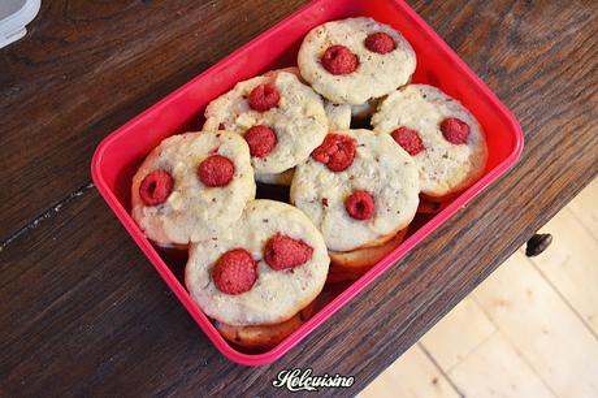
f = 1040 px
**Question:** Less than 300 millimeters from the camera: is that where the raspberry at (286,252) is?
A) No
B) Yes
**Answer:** A

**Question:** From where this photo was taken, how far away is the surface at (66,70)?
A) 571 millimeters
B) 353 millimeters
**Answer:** A

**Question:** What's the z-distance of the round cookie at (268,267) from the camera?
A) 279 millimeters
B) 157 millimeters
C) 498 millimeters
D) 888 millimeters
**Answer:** C

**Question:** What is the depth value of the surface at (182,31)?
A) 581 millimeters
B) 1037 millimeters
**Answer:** A

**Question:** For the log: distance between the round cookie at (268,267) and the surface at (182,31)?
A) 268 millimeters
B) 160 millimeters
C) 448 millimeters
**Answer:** B

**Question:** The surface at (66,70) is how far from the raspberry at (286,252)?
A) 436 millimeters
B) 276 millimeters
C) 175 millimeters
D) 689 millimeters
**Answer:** C

